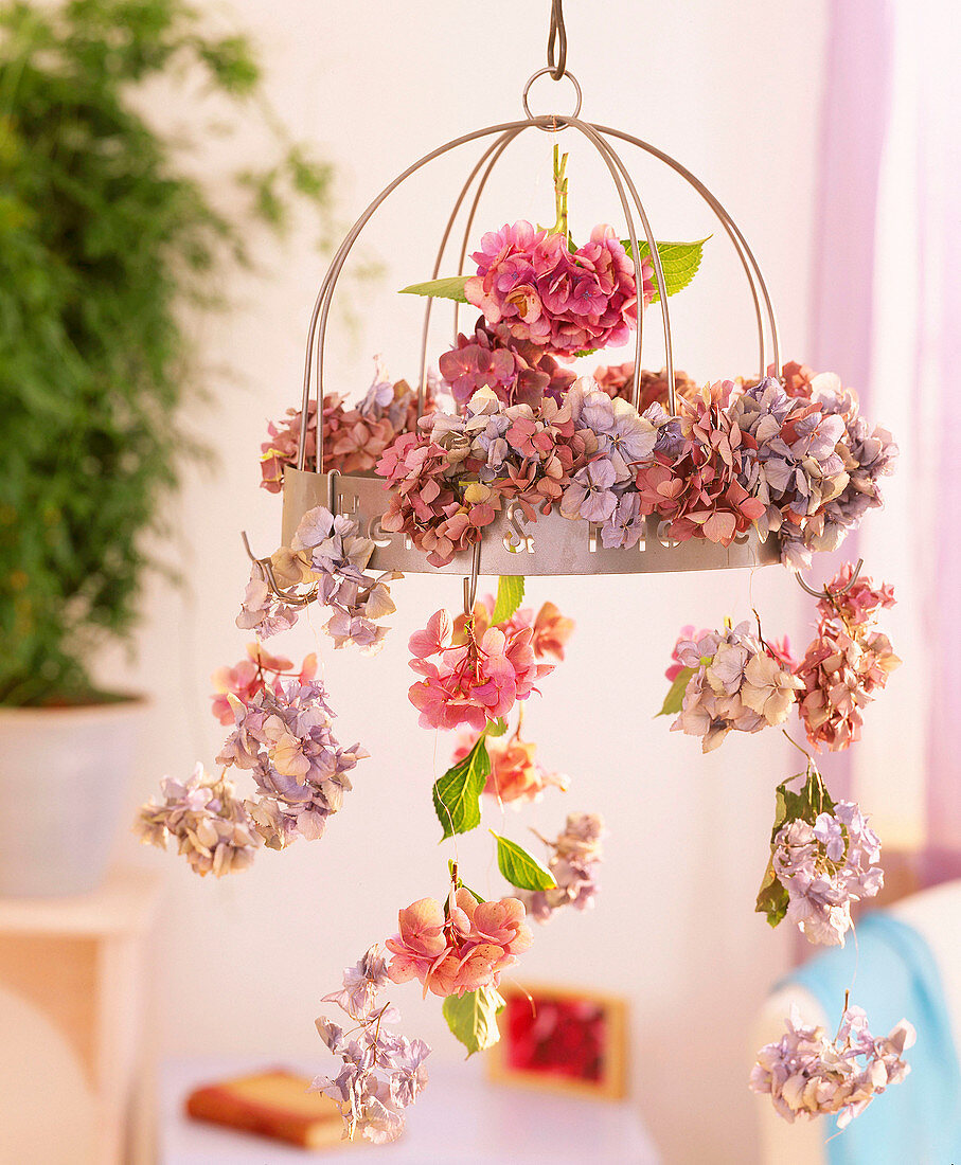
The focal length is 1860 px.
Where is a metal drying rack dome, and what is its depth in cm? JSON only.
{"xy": [514, 526], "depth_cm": 114.6}
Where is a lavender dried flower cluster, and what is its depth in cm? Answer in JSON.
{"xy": [371, 1055], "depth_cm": 116.2}
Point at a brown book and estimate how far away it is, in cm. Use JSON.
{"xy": [270, 1108], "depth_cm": 240.7}
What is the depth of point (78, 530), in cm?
253.0
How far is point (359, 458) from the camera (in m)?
1.432
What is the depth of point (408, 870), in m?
2.633
